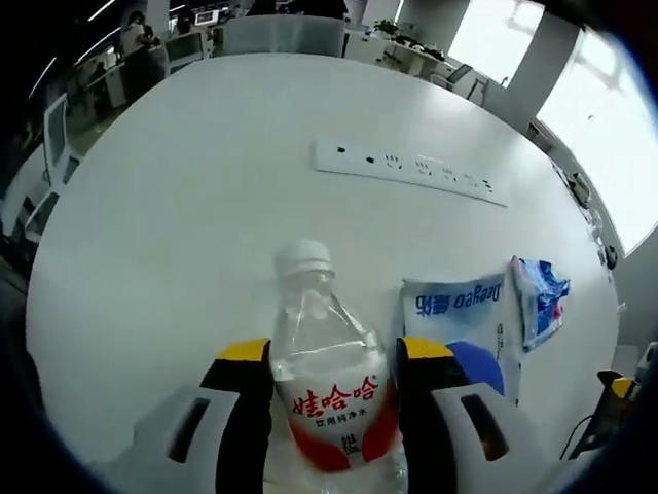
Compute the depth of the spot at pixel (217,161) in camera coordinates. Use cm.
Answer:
The depth is 18.6cm.
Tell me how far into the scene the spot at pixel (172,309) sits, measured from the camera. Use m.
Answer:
About 0.114m from the camera.
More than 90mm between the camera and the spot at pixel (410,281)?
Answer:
yes
